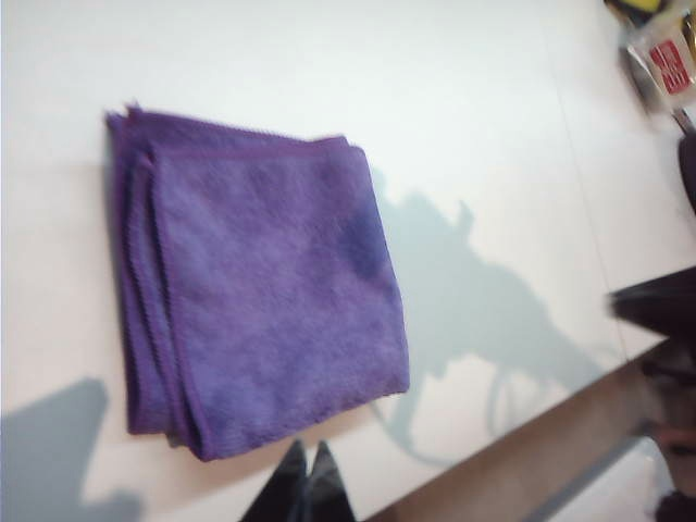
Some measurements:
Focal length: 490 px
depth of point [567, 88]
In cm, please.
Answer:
approx. 55.9 centimetres
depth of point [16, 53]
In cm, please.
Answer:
approx. 21.2 centimetres
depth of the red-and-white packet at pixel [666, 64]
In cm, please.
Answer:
approx. 66.4 centimetres
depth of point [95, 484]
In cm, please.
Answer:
approx. 20.4 centimetres
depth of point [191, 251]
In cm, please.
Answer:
approx. 23.3 centimetres
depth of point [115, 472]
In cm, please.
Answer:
approx. 21.0 centimetres
